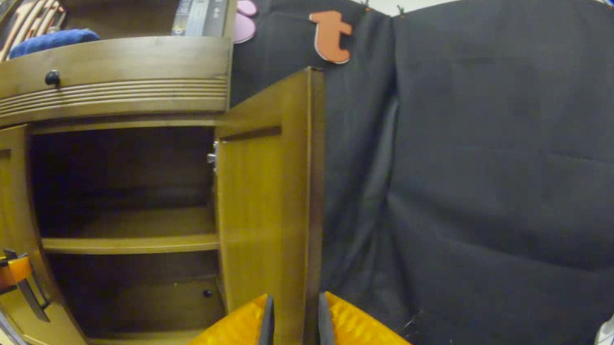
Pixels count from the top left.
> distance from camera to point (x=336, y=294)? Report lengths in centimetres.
~98.5 cm
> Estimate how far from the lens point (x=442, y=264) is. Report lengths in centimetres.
~78.2 cm
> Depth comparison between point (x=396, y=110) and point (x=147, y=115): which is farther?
Point (x=396, y=110)
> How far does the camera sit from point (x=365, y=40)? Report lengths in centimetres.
~96.4 cm
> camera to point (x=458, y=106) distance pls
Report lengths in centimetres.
~77.3 cm
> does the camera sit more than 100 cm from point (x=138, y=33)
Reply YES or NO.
NO
